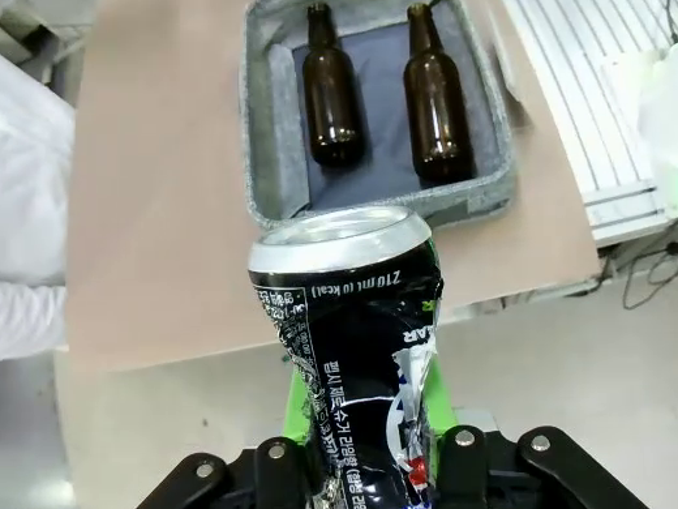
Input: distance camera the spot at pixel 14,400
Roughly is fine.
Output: Depth: 169 centimeters.
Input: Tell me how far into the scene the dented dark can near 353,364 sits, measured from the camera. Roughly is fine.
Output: Estimated at 12 centimeters.
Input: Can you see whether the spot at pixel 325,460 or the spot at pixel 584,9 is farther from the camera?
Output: The spot at pixel 584,9 is further.
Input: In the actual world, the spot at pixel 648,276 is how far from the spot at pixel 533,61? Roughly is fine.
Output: About 84 centimeters, straight-line.
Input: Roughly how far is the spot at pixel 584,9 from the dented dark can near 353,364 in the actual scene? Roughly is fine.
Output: I'd say 70 centimeters.
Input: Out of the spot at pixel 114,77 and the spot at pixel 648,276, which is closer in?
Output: It's the spot at pixel 114,77.
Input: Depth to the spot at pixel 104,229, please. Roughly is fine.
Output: The depth is 54 centimeters.
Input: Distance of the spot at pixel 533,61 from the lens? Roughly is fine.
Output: Close to 58 centimeters.
